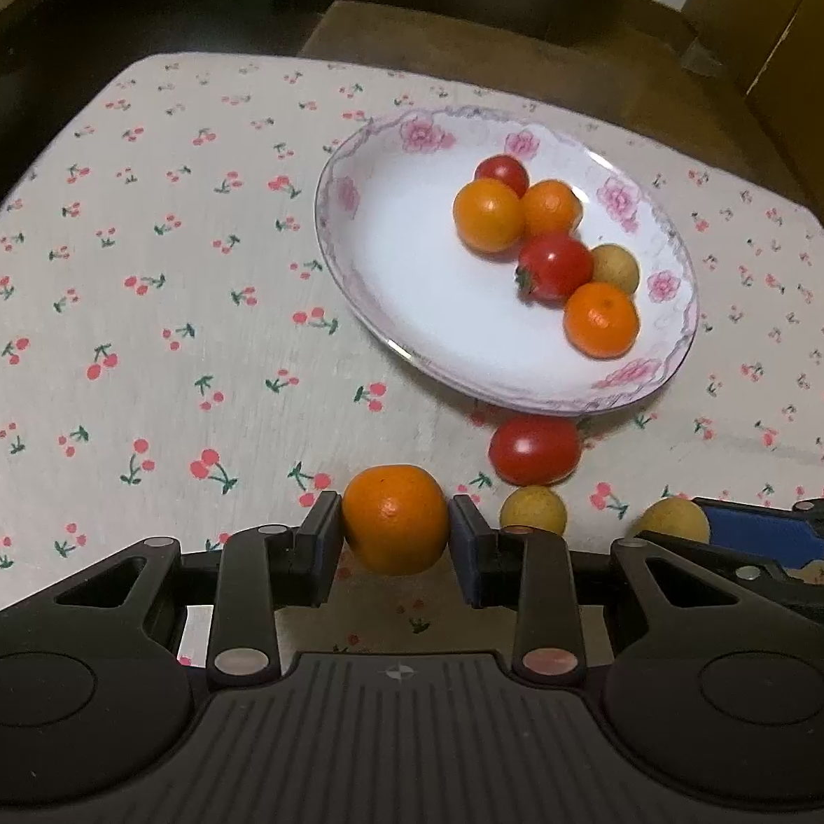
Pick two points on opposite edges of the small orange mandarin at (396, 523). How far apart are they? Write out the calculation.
Physical size ≈ 3.2 cm
Opposite edges: (391, 464), (401, 575)
Size in the image = √((401 - 391)² + (575 - 464)²) = 111 px
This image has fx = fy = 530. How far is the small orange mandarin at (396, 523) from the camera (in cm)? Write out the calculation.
Depth = focal length · physical size / size in the image = 530 · 3.2 / 111 = 15.3 cm
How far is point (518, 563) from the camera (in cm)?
10.4
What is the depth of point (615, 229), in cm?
26.2
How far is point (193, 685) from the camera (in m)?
0.06
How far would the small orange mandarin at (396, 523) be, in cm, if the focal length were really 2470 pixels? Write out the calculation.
Depth = focal length · physical size / size in the image = 2470 · 3.2 / 111 = 71.2 cm
